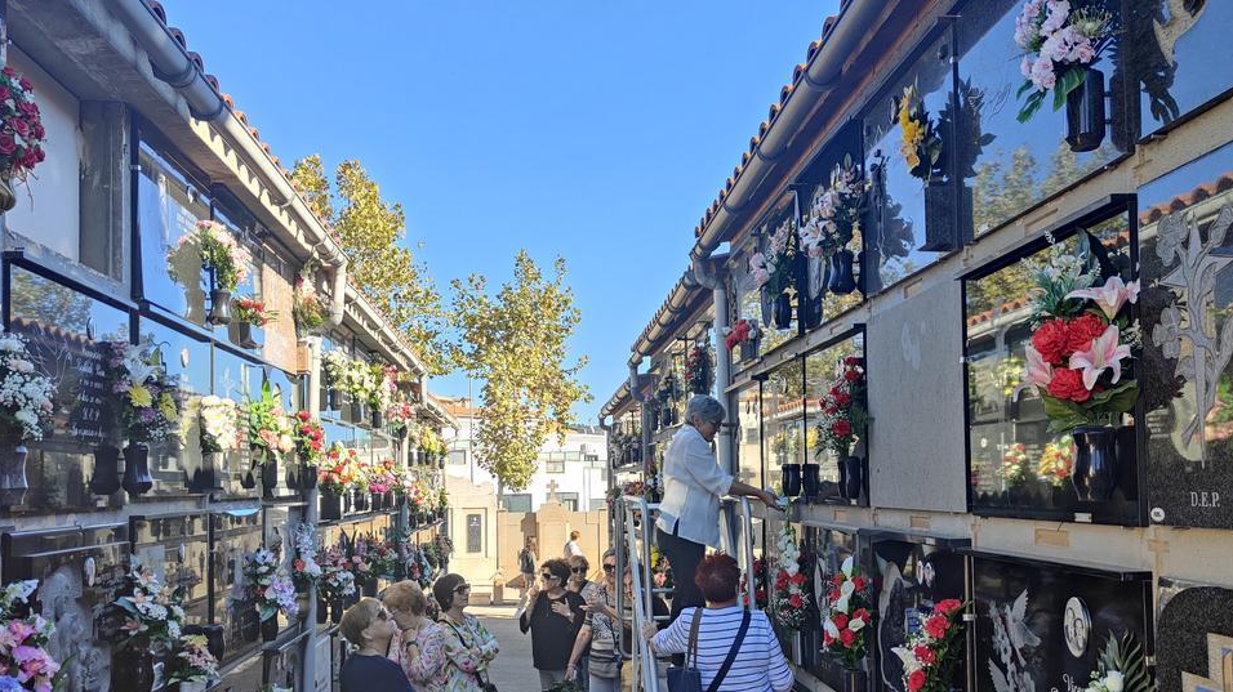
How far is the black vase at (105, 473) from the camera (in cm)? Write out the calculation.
Opposite edges: (105, 444), (105, 496)
Actual size ≈ 26.4 cm
Apparent size = 496 - 444 = 52 px
Focal length ≈ 990 px
Depth = focal length · actual size / apparent size = 990 · 26.4 / 52 = 502.6 cm
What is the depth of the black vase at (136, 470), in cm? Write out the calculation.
Opposite edges: (133, 443), (139, 496)
Actual size ≈ 28.8 cm
Apparent size = √((139 - 133)² + (496 - 443)²) = 53 px
Depth = focal length · actual size / apparent size = 990 · 28.8 / 53 = 538.0 cm
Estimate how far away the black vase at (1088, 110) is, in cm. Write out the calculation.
Opposite edges: (1088, 70), (1089, 151)
Actual size ≈ 24.9 cm
Apparent size = √((1089 - 1088)² + (151 - 70)²) = 81 px
Depth = focal length · actual size / apparent size = 990 · 24.9 / 81 = 304.3 cm
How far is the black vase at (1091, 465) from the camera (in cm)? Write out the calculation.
Opposite edges: (1093, 426), (1093, 503)
Actual size ≈ 22.8 cm
Apparent size = 503 - 426 = 77 px
Depth = focal length · actual size / apparent size = 990 · 22.8 / 77 = 293.1 cm
